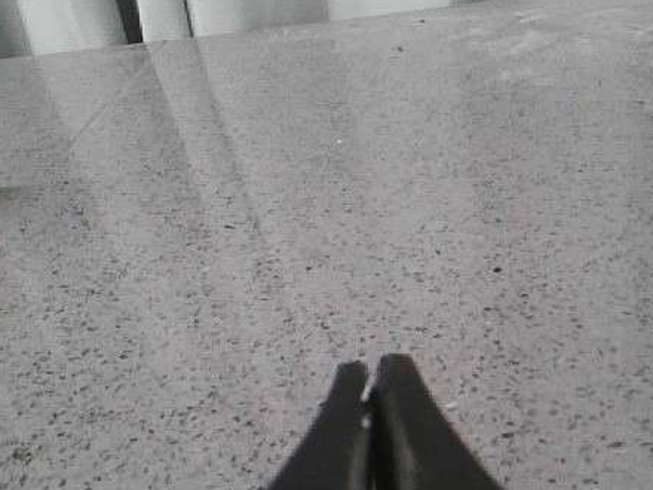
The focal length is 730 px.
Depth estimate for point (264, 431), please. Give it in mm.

Roughly 222 mm.

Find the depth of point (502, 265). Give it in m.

Roughly 0.275 m.

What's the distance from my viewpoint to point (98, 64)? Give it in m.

Roughly 0.614 m.

